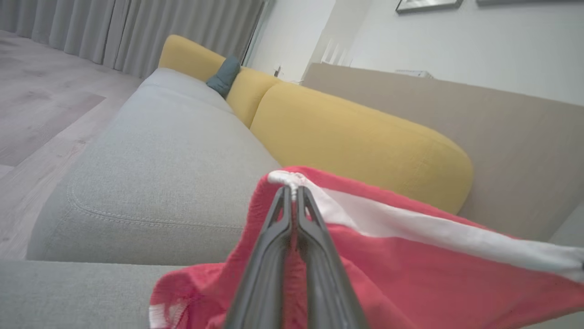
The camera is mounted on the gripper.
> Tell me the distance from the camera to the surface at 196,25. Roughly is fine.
Judging by eye, the surface at 196,25 is 9 feet from the camera.
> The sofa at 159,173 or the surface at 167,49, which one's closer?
In this photo, of the surface at 167,49 and the sofa at 159,173, the one closer to the camera is the sofa at 159,173.
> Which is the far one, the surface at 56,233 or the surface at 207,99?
Of the surface at 56,233 and the surface at 207,99, the one farther from the camera is the surface at 207,99.
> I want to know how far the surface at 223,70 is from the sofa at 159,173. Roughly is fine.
The surface at 223,70 and the sofa at 159,173 sit about 6 feet from each other.
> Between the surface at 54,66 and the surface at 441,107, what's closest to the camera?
Comparing the surface at 54,66 with the surface at 441,107, the nearer to the camera is the surface at 441,107.
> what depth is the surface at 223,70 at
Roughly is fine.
The distance from the camera to the surface at 223,70 is 7 feet.
